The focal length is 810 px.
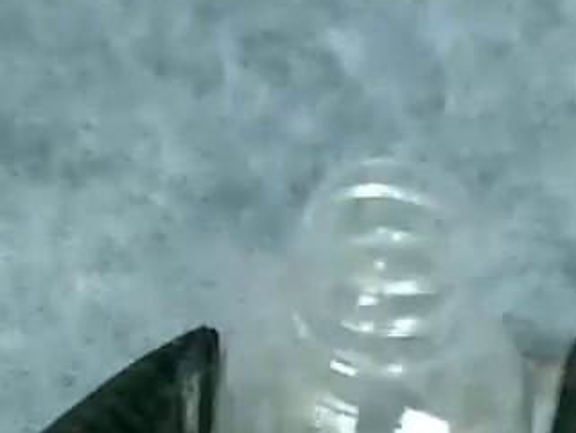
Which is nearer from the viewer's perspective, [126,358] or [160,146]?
[160,146]

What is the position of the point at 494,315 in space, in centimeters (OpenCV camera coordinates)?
(3.0, 1.4, 11.6)

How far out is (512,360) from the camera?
0.119 meters

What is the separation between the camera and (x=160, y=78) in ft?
0.355

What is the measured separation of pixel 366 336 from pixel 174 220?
0.108 feet

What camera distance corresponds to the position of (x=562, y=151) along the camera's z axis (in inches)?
4.12

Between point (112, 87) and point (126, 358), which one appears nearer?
point (112, 87)

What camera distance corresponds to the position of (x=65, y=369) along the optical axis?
0.141 m

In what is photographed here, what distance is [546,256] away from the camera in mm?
113

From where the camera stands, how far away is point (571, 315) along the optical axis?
0.118m

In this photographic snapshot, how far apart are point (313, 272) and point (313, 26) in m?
0.035

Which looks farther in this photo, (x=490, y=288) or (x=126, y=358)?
(x=126, y=358)

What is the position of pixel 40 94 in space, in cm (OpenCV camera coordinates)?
(-3.5, -1.7, 11.3)

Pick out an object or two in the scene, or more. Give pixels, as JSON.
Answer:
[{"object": "clear bottle", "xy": [383, 311]}]

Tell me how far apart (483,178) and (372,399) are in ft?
0.124

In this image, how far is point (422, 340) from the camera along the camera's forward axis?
4.61 inches

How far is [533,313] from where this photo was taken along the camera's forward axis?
118mm
